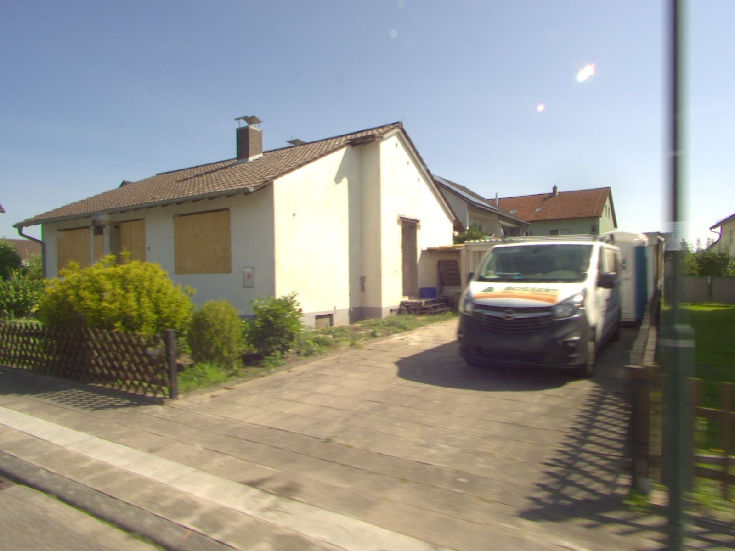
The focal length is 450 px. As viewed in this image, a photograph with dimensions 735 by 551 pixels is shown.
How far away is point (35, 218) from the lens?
16348 millimetres

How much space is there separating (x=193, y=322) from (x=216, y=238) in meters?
5.72

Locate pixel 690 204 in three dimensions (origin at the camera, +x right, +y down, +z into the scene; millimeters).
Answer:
(1662, -352, 2279)

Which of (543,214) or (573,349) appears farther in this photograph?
(543,214)

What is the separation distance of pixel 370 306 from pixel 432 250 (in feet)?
11.7

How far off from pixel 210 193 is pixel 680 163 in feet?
34.1

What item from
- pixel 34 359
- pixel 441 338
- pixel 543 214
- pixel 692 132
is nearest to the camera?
pixel 692 132

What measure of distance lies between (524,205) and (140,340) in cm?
5328

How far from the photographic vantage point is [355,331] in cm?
1092

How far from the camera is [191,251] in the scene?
12.8 metres

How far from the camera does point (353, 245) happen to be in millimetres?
13822

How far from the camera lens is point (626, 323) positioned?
1072 centimetres

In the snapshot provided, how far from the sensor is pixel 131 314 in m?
6.58

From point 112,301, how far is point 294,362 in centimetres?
278

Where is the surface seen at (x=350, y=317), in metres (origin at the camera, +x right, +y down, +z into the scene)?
(-0.49, 1.23, 13.66)

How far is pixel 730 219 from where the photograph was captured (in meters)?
43.8

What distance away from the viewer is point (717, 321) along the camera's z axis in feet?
36.9

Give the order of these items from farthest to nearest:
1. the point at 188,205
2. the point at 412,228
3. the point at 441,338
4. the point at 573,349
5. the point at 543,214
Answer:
1. the point at 543,214
2. the point at 412,228
3. the point at 188,205
4. the point at 441,338
5. the point at 573,349

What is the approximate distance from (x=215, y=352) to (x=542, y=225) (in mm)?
47549

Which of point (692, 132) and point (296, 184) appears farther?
point (296, 184)

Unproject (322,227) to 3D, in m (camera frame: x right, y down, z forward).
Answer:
(-1.23, -1.29, 12.52)

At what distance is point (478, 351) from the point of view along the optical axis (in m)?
6.23

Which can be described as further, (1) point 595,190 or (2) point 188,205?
(1) point 595,190
